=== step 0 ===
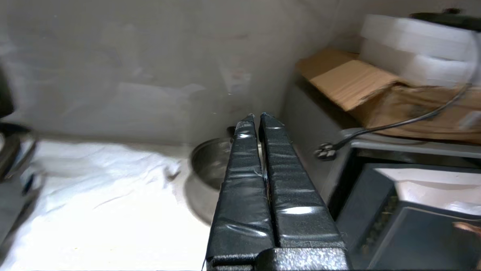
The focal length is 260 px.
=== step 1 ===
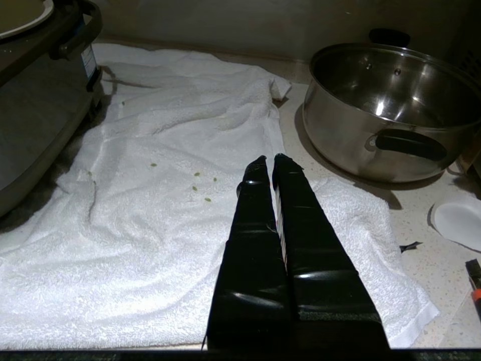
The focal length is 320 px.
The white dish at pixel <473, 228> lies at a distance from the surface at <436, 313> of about 17.0cm.
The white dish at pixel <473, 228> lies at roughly 40.5cm from the camera.
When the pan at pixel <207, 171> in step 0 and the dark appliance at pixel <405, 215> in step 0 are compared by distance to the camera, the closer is the dark appliance.
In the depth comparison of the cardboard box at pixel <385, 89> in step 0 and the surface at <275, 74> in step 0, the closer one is the cardboard box at pixel <385, 89> in step 0.
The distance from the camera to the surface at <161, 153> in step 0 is 73.0cm.
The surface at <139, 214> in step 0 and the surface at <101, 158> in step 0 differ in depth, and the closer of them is the surface at <139, 214> in step 0.
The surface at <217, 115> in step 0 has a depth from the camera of 77.7cm.
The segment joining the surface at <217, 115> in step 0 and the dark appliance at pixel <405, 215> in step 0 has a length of 53.4cm.
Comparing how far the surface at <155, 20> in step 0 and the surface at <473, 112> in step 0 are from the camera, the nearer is the surface at <473, 112> in step 0.
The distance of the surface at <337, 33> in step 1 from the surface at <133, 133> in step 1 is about 42.8cm.
